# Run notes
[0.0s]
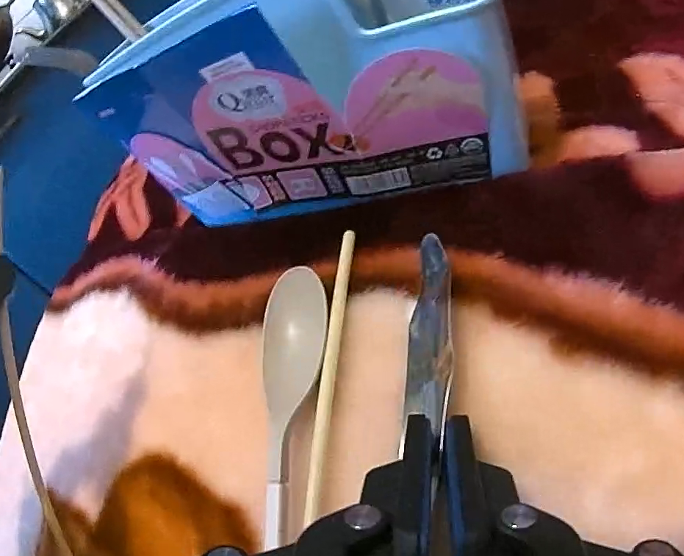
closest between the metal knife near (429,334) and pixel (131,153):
metal knife near (429,334)
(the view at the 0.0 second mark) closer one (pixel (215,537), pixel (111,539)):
pixel (215,537)
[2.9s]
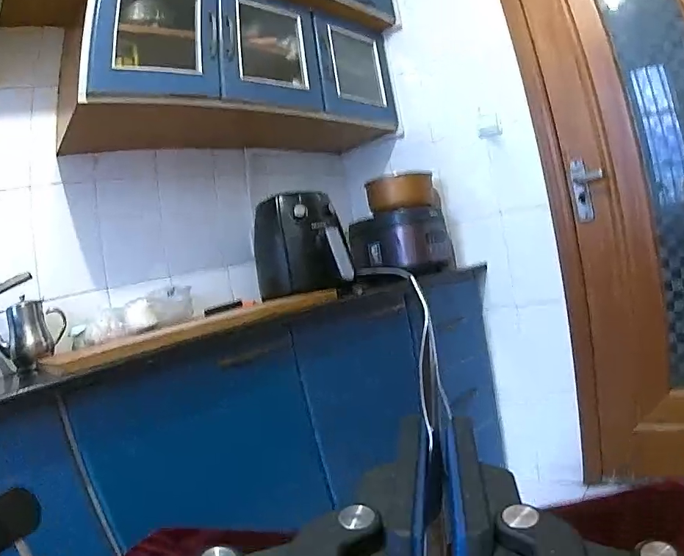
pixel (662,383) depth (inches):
41
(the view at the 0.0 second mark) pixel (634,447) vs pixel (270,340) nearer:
pixel (634,447)
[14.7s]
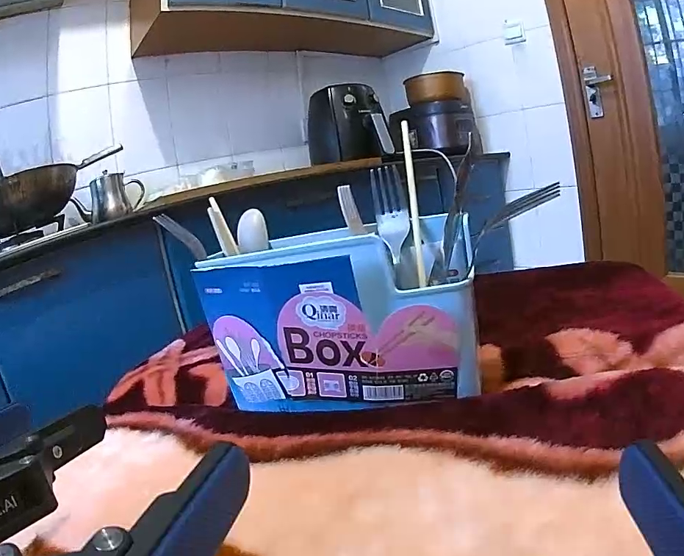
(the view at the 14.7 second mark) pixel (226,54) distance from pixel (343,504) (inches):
60
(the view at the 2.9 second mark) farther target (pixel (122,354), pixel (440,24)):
pixel (440,24)
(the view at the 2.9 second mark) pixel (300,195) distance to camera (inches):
47
